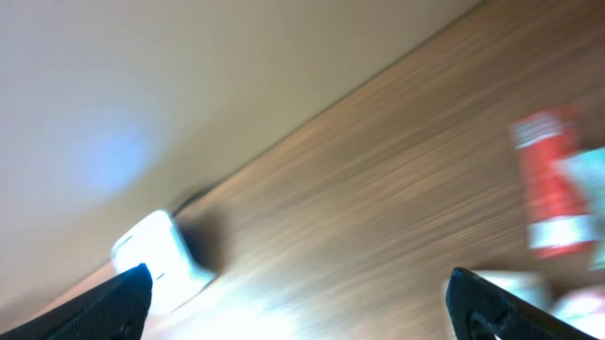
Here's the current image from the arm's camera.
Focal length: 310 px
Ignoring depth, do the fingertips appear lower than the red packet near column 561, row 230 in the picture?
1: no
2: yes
2
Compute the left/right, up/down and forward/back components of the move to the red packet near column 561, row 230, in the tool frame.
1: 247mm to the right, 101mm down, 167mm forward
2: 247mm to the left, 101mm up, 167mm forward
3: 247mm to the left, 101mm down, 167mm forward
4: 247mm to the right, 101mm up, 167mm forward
1
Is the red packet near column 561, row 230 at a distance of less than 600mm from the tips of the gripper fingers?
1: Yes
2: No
1
